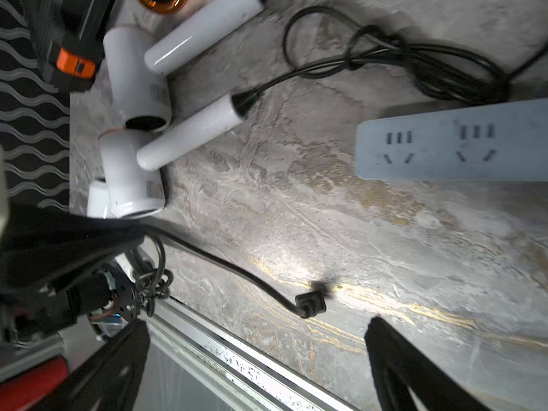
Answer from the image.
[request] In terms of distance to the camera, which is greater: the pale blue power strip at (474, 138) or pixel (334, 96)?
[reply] Pixel (334, 96).
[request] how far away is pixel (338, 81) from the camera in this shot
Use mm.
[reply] About 221 millimetres.
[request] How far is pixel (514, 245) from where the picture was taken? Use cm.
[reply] About 17.0 centimetres.
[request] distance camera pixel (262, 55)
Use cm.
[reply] About 26.0 centimetres.
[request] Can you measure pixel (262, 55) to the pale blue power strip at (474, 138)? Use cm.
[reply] About 21.3 centimetres.
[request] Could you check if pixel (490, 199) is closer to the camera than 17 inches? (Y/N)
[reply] Y.
